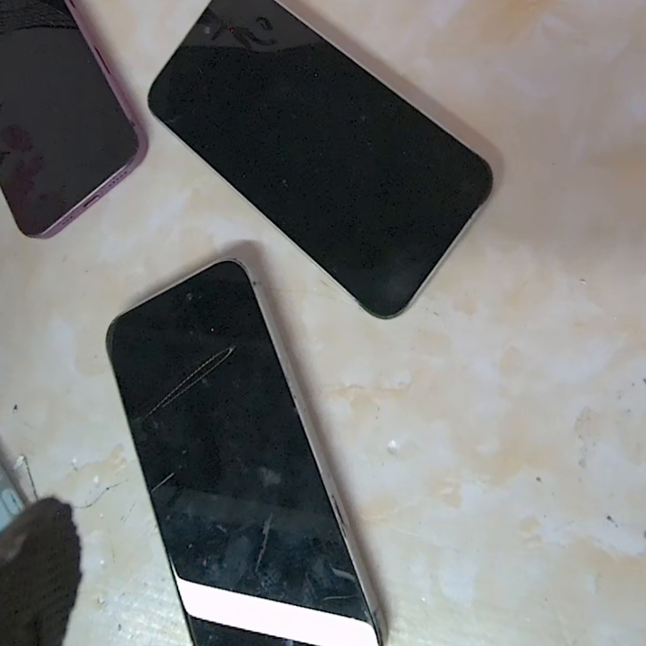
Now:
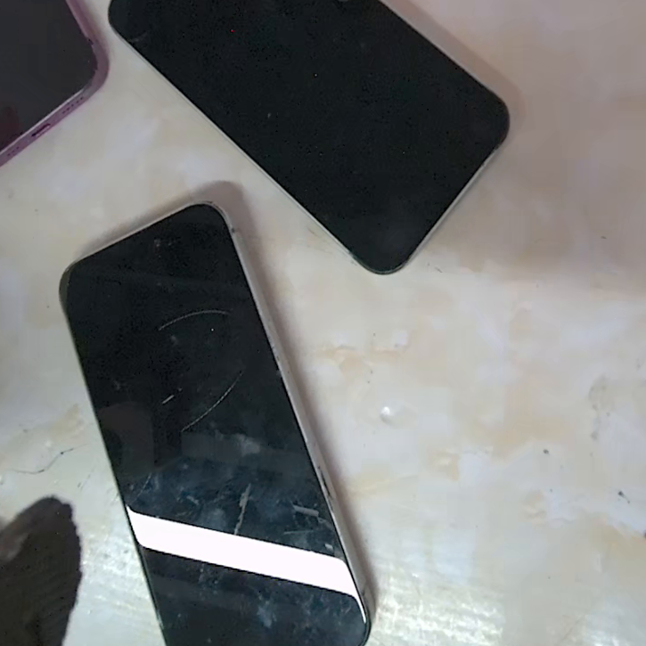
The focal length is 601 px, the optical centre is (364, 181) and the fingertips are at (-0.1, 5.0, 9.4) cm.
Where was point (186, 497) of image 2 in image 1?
[216, 526]
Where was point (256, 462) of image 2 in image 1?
[277, 492]
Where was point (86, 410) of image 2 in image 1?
[129, 449]
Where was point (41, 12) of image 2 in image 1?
[93, 102]
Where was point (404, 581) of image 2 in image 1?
[412, 604]
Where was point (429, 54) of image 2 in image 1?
[420, 123]
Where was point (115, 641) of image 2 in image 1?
out of view
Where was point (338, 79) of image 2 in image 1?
[342, 148]
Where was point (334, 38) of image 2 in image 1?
[339, 112]
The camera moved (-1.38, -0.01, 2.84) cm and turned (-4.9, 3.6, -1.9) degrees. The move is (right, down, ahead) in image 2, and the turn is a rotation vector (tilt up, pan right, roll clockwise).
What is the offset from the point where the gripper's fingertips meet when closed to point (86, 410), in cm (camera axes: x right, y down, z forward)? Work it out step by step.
In image 1: (129, 449)
Lens distortion: small, but non-square pixels can throw off triangulation
Depth ≈ 22.4 cm
Right of the camera ≈ -10.3 cm
Down from the camera ≈ 8.0 cm
From the fingertips = (right, down, depth) - fingertips = (-10.3, 8.0, 22.4) - (-0.1, 5.0, 9.4) = (-10.2, 3.0, 13.0) cm
Between the fingers? no
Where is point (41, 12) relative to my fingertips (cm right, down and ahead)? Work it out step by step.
In image 1: (93, 102)
Lens distortion: small, but non-square pixels can throw off triangulation
Depth ≈ 23.5 cm
Right of the camera ≈ -12.6 cm
Down from the camera ≈ -6.2 cm
From the fingertips = (right, down, depth) - fingertips = (-12.6, -6.2, 23.5) - (-0.1, 5.0, 9.4) = (-12.5, -11.2, 14.1) cm
Between the fingers? no
